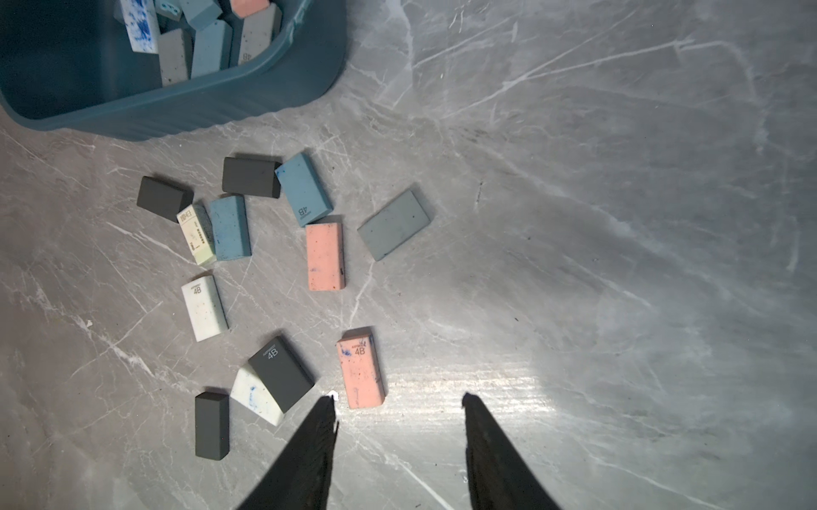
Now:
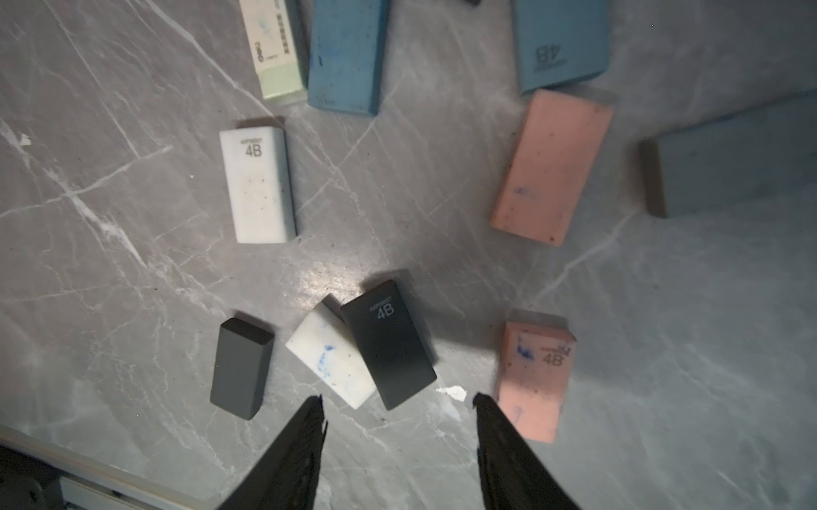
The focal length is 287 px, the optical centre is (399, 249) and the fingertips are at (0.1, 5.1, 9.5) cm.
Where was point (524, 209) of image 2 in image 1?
[317, 277]
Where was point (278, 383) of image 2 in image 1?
[236, 429]
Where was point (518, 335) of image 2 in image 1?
[340, 344]
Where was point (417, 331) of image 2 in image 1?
[298, 361]
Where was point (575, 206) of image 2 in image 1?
[338, 268]
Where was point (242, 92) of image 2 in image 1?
[192, 263]
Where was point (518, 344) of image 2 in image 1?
[341, 348]
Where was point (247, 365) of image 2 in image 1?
[212, 418]
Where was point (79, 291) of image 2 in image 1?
[117, 408]
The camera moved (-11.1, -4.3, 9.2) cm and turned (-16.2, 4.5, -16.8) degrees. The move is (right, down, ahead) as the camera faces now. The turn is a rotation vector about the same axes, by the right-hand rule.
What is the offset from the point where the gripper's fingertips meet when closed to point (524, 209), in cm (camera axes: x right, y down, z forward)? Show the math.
In image 1: (317, 277)
Lens distortion: small
Without the rotation = (317, 277) rotated by (16.2, -4.5, 16.8) degrees = (297, 166)
Parallax in x = 297 - 524 = -227 px
Pixels from centre = 297 - 399 = -102 px
Depth = (focal length · move right - pixels from centre · move ahead) / parallax = (287 · (-11.1) - (-102) · 9.2) / (-227) = (-3185.7 - (-938.4)) / (-227) = -2247.3 / (-227) = 9.9 cm
Right of the camera = (x - centre x) · depth / focal length = (524 - 399) · 9.9 / 287 = 4.3 cm
Down from the camera = (y - centre y) · depth / focal length = (209 - 249) · 9.9 / 287 = -1.4 cm
Offset = (right, down, depth) - fingertips = (4.3, -1.4, 9.9) - (0.1, 5.1, 9.5) = (4.2, -6.5, 0.4) cm
If I closed now, would that point be between the fingertips? no
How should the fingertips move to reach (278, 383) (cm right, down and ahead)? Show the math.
In image 1: (236, 429)
Lens distortion: small
Without the rotation = (236, 429) rotated by (16.2, -4.5, 16.8) degrees = (192, 285)
Parallax in y = 285 - 383 = -98 px
Pixels from centre = 285 - 249 = 36 px
Depth = (focal length · move down - pixels from centre · move ahead) / parallax = (287 · (-4.3) - 36 · 9.2) / (-98) = (-1234.1 - 331.2) / (-98) = -1565.3 / (-98) = 16.0 cm
Right of the camera ≈ -6.7 cm
Down from the camera ≈ 7.0 cm
Offset = (right, down, depth) - fingertips = (-6.7, 7.0, 16.0) - (0.1, 5.1, 9.5) = (-6.8, 1.9, 6.5) cm
If I closed now, would that point be between the fingertips? no
